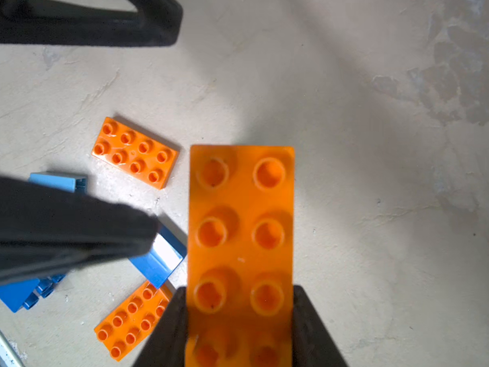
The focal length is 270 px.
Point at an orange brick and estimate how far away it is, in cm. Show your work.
Position in the image: (241, 178)
Edges: (187, 259), (292, 262)
Size in the image = sqrt((292 - 187)^2 + (262 - 259)^2) = 105 px
Actual size: about 3.2 cm
Depth = focal length * actual size / size in the image = 270 * 3.2 / 105 = 8.2 cm
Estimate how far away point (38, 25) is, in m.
0.104
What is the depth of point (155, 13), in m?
0.102
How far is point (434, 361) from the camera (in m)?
0.213
